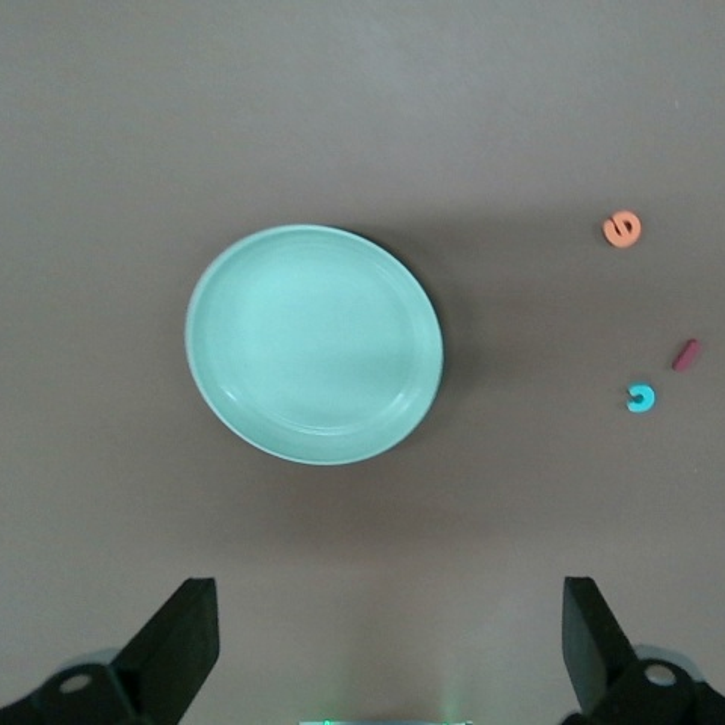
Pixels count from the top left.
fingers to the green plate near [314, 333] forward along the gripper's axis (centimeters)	31
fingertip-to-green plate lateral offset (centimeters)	left: 8
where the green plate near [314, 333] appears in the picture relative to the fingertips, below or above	above
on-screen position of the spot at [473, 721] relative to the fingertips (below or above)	below
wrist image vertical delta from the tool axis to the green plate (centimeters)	up: 6
